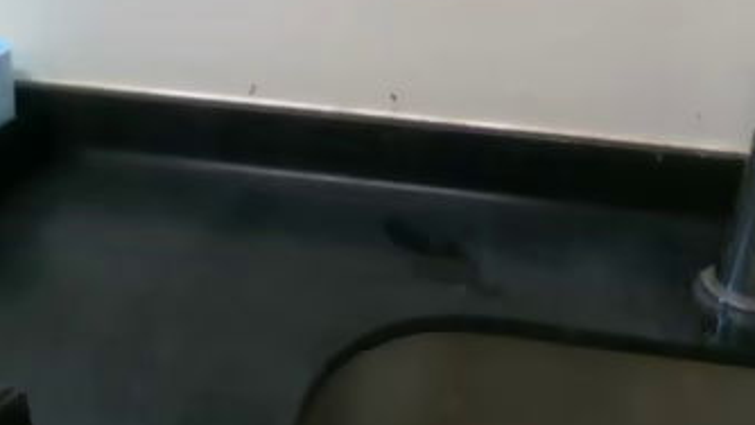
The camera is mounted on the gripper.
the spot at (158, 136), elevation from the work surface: 1.8 centimetres
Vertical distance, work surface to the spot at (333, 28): 10.2 centimetres
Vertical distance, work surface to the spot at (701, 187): 2.4 centimetres
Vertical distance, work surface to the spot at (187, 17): 10.1 centimetres
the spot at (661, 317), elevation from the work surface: 0.0 centimetres
